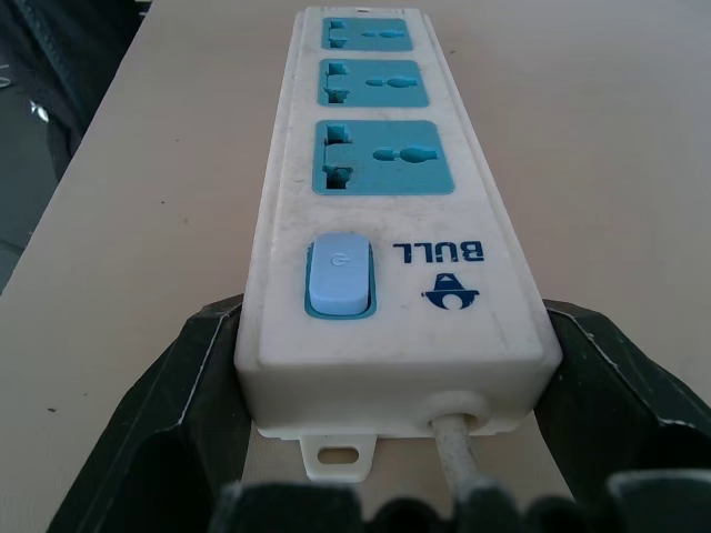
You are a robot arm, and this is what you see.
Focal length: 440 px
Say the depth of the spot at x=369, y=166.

0.105 m.

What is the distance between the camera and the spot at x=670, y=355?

0.124 m.

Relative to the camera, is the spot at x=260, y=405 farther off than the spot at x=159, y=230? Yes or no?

No.

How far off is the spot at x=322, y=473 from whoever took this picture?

0.097 m.

